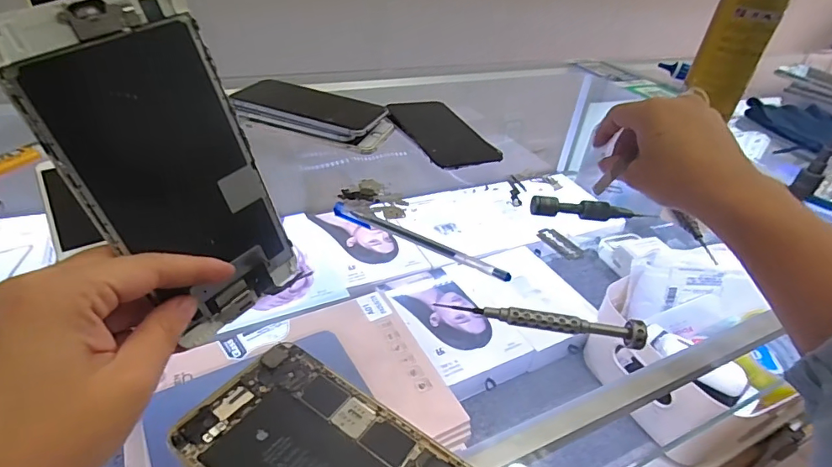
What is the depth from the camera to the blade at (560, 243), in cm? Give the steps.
Opposite edges: (540, 229), (579, 258)
Physical size parallel to the image plane ≈ 4.0 cm
Apparent size = √((579 − 540)² + (258 − 229)²) = 49 px
Focal length ≈ 470 px
Distance = focal length × physical size / apparent size = 470 × 4.0 / 49 = 38.4 cm
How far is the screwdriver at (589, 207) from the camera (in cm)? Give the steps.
Opposite edges: (530, 204), (650, 215)
Physical size parallel to the image plane ≈ 10.5 cm
Apparent size = √((650 − 530)² + (215 − 204)²) = 121 px
Distance = focal length × physical size / apparent size = 470 × 10.5 / 121 = 40.8 cm
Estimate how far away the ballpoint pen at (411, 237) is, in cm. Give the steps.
Opposite edges: (333, 207), (511, 276)
Physical size parallel to the image plane ≈ 14.6 cm
Apparent size = √((511 − 333)² + (276 − 207)²) = 191 px
Distance = focal length × physical size / apparent size = 470 × 14.6 / 191 = 35.9 cm
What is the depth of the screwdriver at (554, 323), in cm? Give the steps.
Opposite edges: (435, 306), (648, 336)
Physical size parallel to the image plane ≈ 13.4 cm
Apparent size = √((648 − 435)² + (336 − 306)²) = 215 px
Distance = focal length × physical size / apparent size = 470 × 13.4 / 215 = 29.3 cm
